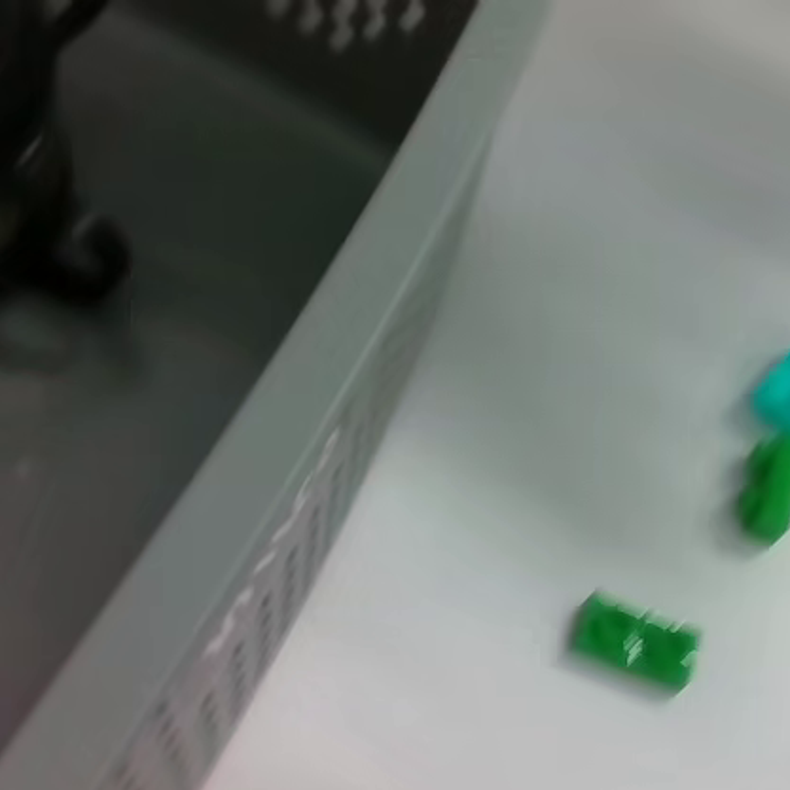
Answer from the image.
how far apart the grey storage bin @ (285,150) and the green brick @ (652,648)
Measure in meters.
0.19
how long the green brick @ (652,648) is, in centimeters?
3
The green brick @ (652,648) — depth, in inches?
12
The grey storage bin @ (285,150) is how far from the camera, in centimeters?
35
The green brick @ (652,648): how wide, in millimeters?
16
